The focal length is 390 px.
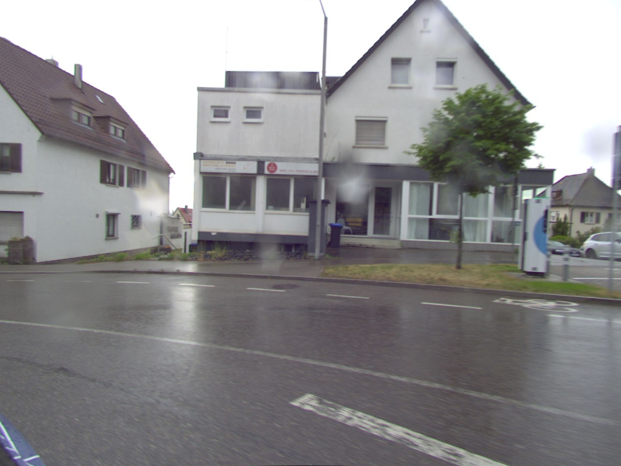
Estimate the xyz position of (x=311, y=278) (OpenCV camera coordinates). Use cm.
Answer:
(1, 114, 1006)

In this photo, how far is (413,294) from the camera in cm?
878

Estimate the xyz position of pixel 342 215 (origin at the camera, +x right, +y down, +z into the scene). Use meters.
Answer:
(1.52, -0.80, 18.12)

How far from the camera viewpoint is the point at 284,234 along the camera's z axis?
16.3m

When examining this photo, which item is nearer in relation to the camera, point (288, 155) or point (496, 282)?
point (496, 282)

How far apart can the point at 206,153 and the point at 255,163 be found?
234cm

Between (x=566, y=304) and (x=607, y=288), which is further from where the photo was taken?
(x=607, y=288)

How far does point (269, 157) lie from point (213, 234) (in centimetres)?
398

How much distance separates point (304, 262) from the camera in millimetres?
13342

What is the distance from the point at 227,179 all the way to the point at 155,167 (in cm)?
1414

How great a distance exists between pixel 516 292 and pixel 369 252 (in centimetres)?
726

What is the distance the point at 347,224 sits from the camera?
714 inches

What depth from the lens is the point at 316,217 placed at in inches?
545

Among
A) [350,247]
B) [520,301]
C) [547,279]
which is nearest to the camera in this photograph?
[520,301]

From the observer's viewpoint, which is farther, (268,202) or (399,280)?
(268,202)

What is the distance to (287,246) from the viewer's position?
16.8 metres

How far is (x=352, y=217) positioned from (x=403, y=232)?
241 centimetres

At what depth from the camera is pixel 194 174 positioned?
53.8 feet

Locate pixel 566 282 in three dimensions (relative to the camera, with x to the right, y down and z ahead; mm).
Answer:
(5366, 1015, 8179)

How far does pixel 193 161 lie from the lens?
53.8 ft

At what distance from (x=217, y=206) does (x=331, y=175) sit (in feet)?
16.3

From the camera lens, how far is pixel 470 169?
30.0 ft

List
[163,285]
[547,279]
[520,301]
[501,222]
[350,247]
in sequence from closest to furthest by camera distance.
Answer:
[520,301] → [547,279] → [163,285] → [350,247] → [501,222]
